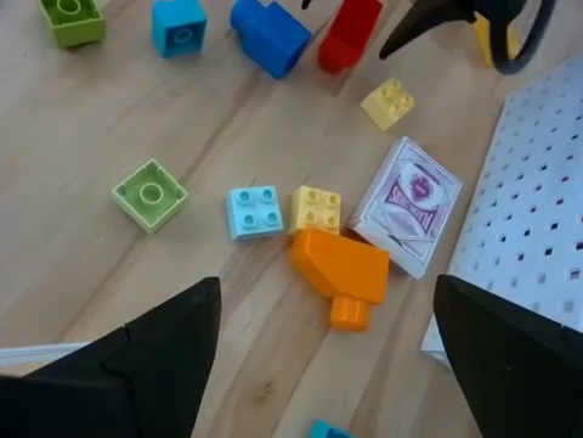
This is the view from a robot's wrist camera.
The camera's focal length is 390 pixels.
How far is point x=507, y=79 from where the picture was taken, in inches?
Looking through the camera, point x=507, y=79 is about 16.5 in away.
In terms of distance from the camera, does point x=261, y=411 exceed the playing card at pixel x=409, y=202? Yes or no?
No
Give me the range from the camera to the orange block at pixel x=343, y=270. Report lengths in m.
The orange block at pixel x=343, y=270 lies at roughly 0.259 m from the camera.
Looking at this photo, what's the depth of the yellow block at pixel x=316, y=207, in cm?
In this image, the depth of the yellow block at pixel x=316, y=207 is roughly 27.8 cm.
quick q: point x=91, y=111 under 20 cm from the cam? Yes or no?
No
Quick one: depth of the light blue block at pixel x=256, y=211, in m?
The estimated depth of the light blue block at pixel x=256, y=211 from the camera is 0.261 m.
